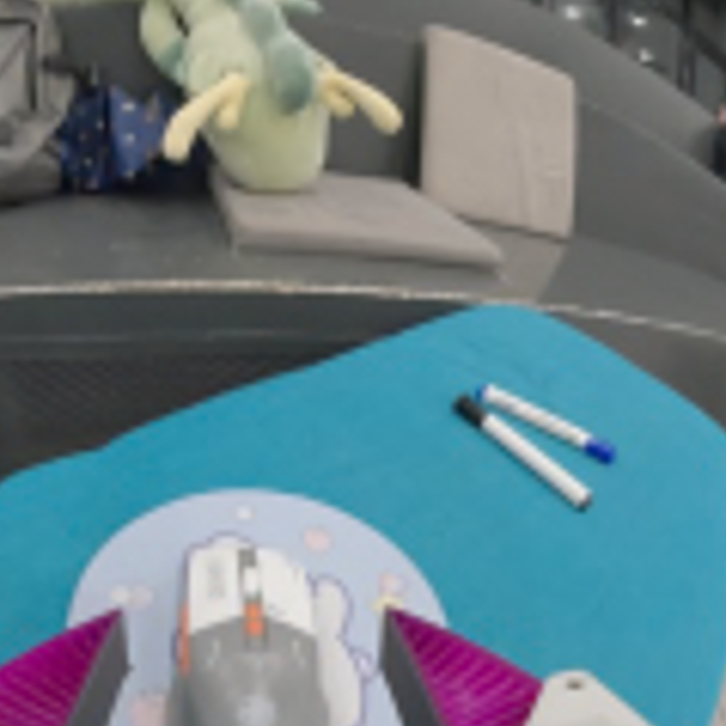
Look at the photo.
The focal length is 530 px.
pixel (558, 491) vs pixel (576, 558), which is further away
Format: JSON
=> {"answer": "pixel (558, 491)"}
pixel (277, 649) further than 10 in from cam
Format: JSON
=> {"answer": false}
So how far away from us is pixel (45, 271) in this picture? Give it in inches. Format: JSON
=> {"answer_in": 22}
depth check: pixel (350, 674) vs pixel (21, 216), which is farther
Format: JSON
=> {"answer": "pixel (21, 216)"}
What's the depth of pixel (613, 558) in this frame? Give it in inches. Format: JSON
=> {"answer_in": 14}
